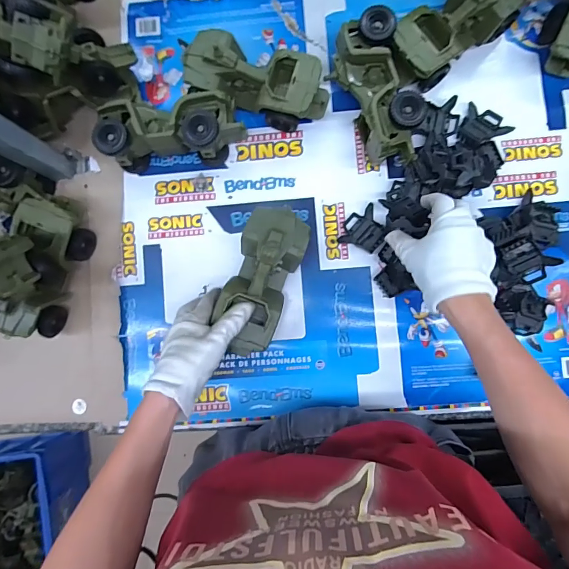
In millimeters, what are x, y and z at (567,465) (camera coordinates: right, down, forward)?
(230, 147, 313)

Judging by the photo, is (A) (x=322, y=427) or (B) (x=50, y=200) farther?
(B) (x=50, y=200)

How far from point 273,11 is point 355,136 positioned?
0.716ft

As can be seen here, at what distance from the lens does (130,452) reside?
35.6cm

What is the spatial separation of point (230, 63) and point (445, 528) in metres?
0.510

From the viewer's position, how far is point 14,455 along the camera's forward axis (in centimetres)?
105.4

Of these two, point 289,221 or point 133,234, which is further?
point 133,234

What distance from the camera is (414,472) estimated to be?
0.265m

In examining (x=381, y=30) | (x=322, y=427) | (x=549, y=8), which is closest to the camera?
(x=322, y=427)

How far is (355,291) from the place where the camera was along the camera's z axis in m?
0.529

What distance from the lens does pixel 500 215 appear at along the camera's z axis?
20.11 inches

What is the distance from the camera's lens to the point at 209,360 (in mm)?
411

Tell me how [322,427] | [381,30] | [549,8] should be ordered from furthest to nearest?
[549,8], [381,30], [322,427]

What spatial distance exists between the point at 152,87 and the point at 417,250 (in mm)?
440

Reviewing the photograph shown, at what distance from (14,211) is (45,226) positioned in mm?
45

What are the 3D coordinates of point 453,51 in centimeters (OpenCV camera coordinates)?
(20.7, -28.6, 47.4)

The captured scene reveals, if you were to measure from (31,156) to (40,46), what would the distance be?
0.121m

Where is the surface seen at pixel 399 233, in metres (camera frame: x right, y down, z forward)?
(0.139, -0.062, 0.469)

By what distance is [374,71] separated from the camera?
0.487 metres

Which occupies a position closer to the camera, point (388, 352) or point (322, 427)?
point (322, 427)

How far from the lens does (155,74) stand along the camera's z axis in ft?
1.839

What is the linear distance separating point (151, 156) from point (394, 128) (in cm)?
33.3

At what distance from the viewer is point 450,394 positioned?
515 mm
